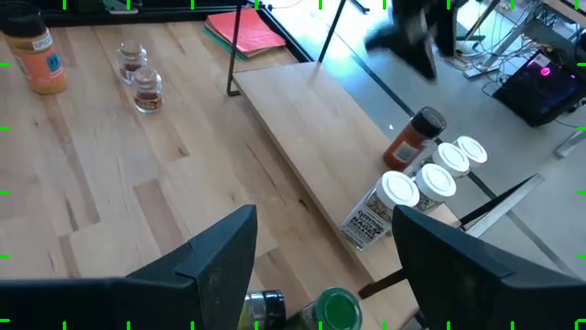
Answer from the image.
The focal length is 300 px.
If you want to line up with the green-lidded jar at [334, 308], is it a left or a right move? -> right
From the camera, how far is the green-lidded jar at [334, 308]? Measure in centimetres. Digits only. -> 26.2
